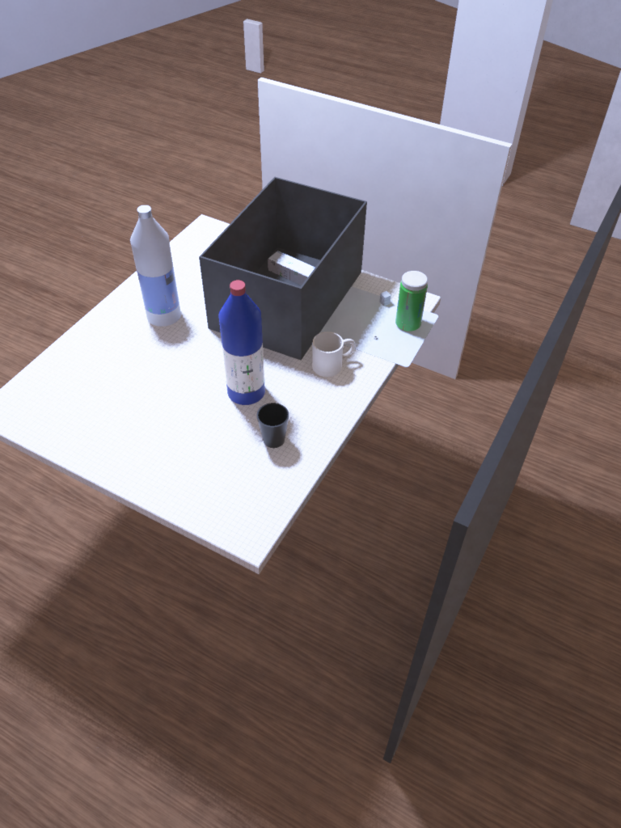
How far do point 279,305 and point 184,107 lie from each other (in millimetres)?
2736

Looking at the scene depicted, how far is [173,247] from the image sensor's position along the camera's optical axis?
6.654 feet

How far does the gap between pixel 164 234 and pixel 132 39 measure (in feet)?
11.51

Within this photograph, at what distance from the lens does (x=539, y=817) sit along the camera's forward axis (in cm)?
165.8

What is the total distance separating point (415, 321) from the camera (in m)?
1.78

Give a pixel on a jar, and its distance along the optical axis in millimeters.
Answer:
(411, 301), 1726 millimeters

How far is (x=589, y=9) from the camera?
13.907 feet

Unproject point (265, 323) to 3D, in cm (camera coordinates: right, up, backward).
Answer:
(-10.6, 21.5, -169.8)

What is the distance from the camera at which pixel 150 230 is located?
1.62 m

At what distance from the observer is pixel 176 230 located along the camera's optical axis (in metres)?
3.16

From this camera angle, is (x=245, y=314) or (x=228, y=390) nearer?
(x=245, y=314)

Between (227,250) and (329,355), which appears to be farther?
(227,250)

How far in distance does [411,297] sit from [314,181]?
781mm

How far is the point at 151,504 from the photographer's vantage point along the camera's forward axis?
1.46m

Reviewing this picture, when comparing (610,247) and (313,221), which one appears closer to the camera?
(313,221)

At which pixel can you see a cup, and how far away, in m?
(272,418), 1.559 m

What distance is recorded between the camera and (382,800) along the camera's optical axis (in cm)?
167.8

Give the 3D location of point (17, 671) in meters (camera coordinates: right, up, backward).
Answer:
(-0.762, -0.670, -1.868)

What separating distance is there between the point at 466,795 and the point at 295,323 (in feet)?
3.86
